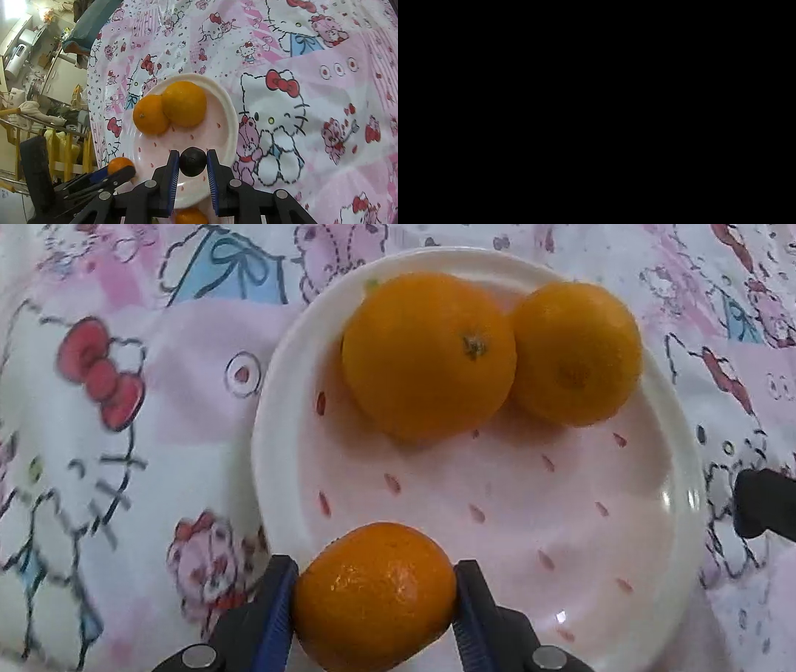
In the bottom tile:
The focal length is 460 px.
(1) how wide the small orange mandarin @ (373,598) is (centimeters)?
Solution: About 4.2 centimeters.
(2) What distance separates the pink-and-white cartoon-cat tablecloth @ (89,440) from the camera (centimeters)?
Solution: The depth is 14.0 centimeters.
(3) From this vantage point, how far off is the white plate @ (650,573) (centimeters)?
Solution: 16.8 centimeters or so.
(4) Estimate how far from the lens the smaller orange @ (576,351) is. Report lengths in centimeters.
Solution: 15.5 centimeters.
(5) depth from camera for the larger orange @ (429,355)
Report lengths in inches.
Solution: It's about 5.5 inches away.
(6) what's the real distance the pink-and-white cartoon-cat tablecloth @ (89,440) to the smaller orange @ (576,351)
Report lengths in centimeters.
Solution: About 18.1 centimeters apart.
